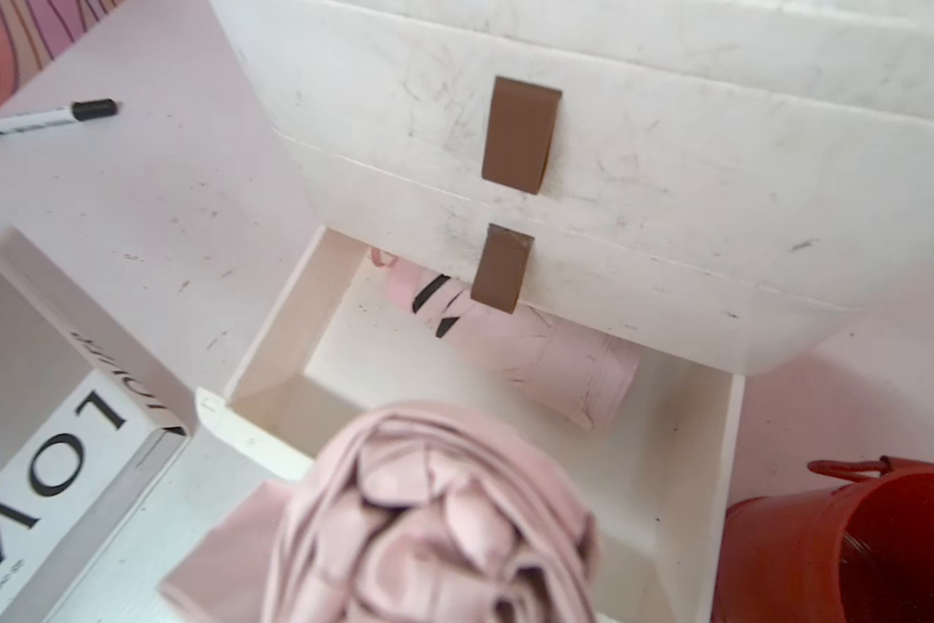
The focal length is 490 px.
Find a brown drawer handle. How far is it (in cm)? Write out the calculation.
Location: (523, 112)
Edges: (507, 185), (529, 83)
Size in pixels = √((529 - 507)² + (185 - 83)²) = 104 px
Actual size ≈ 3.4 cm
Depth = focal length × actual size / size in pixels = 490 × 3.4 / 104 = 16.0 cm
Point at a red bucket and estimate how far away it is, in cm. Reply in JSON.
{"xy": [903, 584], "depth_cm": 23.8}
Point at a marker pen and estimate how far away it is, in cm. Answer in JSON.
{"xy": [80, 112], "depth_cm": 47.6}
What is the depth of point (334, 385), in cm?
33.2
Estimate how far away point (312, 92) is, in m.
0.198
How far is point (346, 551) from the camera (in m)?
0.067
